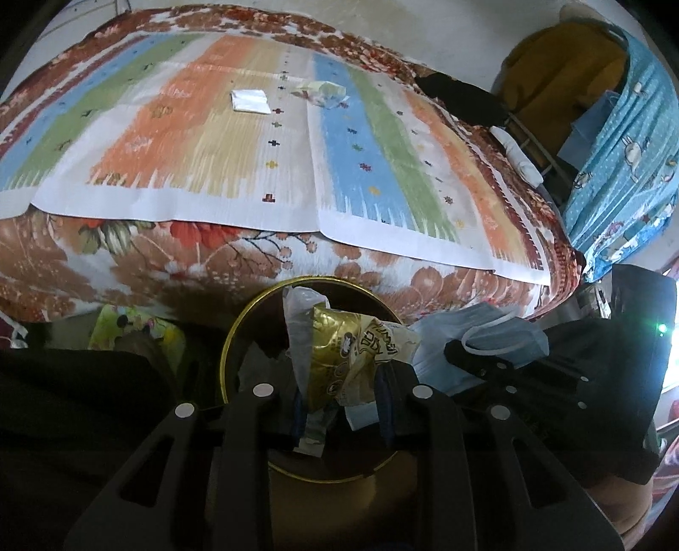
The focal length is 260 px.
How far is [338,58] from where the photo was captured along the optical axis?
2.329ft

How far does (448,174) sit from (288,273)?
1.458 feet

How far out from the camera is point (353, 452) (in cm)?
28.1

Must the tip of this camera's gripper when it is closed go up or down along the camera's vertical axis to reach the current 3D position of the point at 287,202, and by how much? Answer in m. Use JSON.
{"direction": "up", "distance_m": 0.119}

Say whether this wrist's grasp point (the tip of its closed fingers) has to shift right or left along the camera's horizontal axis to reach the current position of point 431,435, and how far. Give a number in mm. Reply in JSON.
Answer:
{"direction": "right", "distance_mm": 23}

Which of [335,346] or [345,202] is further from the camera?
[345,202]

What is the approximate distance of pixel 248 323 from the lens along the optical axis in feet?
0.896

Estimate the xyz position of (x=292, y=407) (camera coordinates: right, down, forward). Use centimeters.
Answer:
(-1.5, 3.8, 7.0)

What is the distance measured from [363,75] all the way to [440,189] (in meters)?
0.584

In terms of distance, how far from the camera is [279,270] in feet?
0.929

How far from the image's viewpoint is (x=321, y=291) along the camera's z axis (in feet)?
1.085

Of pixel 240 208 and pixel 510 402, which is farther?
pixel 240 208

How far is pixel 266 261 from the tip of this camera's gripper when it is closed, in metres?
0.170

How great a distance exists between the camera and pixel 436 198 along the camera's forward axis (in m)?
0.435

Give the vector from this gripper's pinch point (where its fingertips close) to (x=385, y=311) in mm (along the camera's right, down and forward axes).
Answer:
(57, 6, 210)

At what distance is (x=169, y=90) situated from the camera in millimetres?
286

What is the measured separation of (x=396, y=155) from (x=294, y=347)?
464 mm

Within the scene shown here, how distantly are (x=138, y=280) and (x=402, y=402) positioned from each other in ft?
1.028

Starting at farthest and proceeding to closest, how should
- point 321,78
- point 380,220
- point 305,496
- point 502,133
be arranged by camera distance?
point 502,133 > point 321,78 > point 380,220 > point 305,496

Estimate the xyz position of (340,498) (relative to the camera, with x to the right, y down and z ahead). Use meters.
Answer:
(-0.003, 0.251, 0.222)

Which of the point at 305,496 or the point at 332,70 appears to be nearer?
the point at 305,496

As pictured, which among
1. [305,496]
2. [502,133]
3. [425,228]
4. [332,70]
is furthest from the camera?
[502,133]

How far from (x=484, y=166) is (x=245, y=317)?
82.3 centimetres

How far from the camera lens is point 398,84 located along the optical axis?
0.820m

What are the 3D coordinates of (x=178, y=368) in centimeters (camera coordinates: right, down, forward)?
(-31.2, 16.8, 40.3)

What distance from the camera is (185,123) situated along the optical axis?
26.6 centimetres

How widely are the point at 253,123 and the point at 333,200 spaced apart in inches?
7.31
